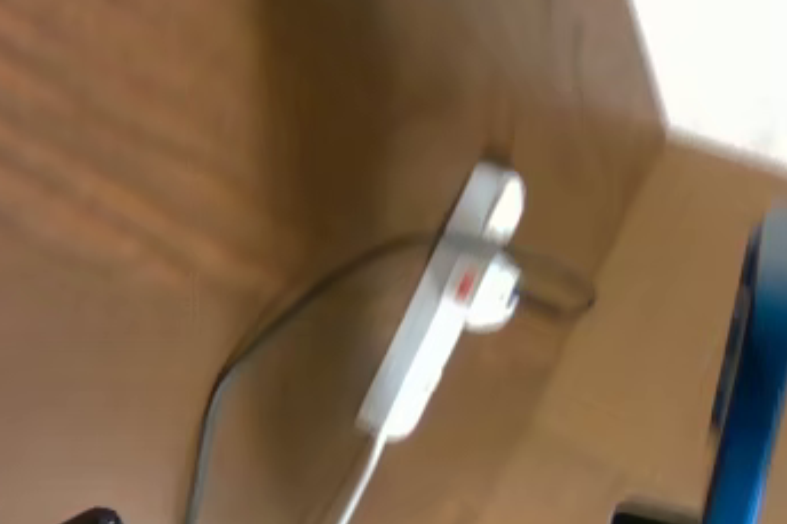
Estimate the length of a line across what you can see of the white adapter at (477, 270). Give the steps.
Physical size ≈ 21.4 cm
Endpoints: (401, 438), (521, 176)
Size in pixels = √((521 − 401)² + (438 − 176)²) = 288 px
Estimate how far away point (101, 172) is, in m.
0.278
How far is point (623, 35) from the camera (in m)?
0.682
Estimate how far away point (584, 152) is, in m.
0.718
